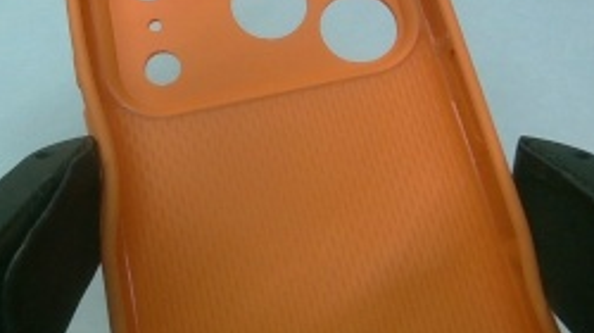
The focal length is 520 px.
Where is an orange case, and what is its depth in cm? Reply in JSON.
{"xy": [321, 269], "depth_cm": 8.5}
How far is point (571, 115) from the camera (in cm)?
18.8
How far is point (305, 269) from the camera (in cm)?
8.5
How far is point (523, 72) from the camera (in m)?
0.20
